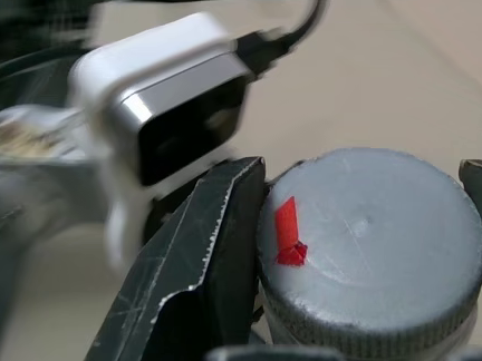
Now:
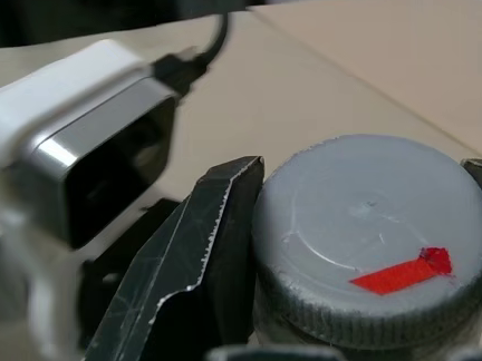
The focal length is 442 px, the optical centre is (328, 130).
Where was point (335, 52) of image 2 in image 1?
[444, 45]
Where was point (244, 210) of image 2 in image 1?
on the gripper
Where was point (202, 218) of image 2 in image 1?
on the gripper
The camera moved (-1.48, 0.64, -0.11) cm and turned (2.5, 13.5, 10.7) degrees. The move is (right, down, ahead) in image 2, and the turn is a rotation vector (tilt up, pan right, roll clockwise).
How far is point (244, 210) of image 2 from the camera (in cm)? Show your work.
In image 1: it moves with the camera, so can't triangulate
Depth by eye ≈ 8.2 cm
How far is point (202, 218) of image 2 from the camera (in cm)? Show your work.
In image 1: it moves with the camera, so can't triangulate
Depth by eye ≈ 6.9 cm
